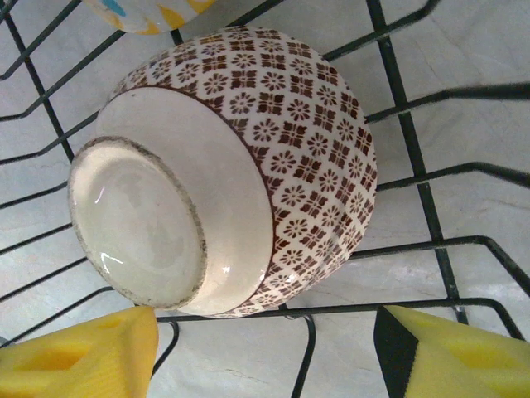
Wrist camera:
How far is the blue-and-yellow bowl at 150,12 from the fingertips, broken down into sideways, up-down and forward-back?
left: 4.4 cm, up: 8.2 cm, forward: 7.4 cm

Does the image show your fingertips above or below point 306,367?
above

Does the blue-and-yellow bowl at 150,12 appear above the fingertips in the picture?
yes

